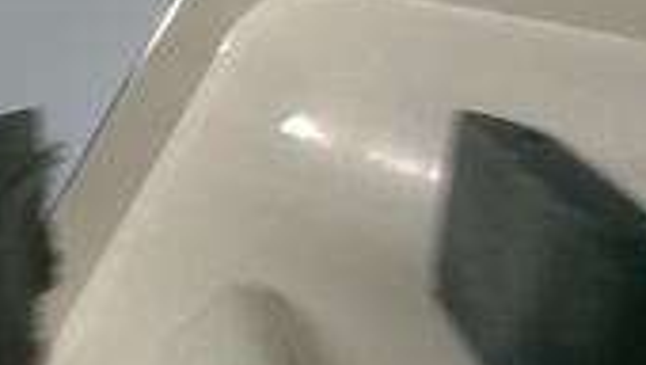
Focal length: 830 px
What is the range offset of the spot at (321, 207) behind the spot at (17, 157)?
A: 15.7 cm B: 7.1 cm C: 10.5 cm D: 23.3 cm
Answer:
C
